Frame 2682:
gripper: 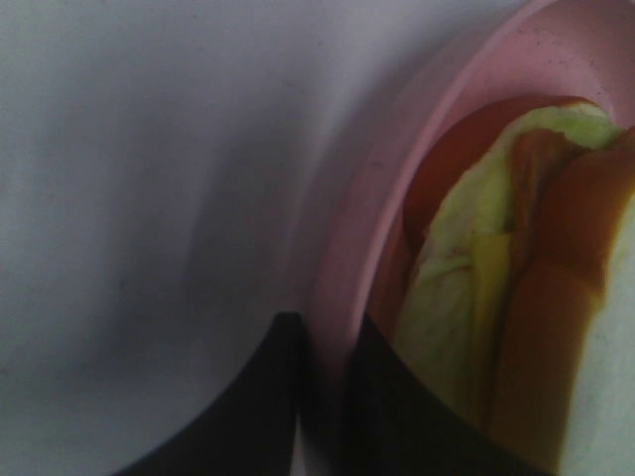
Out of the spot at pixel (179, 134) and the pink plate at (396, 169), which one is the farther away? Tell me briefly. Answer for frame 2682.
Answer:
The spot at pixel (179, 134).
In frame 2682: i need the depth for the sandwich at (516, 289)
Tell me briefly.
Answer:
127 millimeters, roughly.
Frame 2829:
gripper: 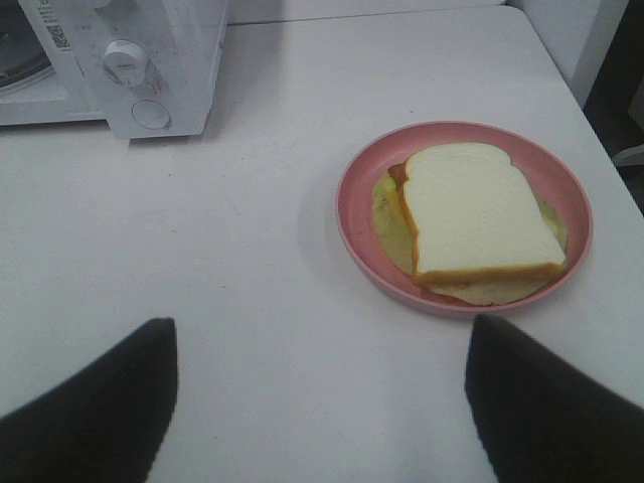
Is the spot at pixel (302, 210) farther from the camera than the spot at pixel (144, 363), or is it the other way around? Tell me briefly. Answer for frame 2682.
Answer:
Farther: the spot at pixel (302, 210)
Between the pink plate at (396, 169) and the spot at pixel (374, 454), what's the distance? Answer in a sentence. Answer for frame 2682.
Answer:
I'd say 54 millimeters.
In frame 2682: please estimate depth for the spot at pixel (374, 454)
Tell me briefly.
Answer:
Depth: 68 millimeters.
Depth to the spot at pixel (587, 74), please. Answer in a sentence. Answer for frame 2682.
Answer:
It's about 170 millimeters away.
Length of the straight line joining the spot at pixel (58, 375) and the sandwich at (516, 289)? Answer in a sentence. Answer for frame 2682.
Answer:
It's about 116 millimeters.
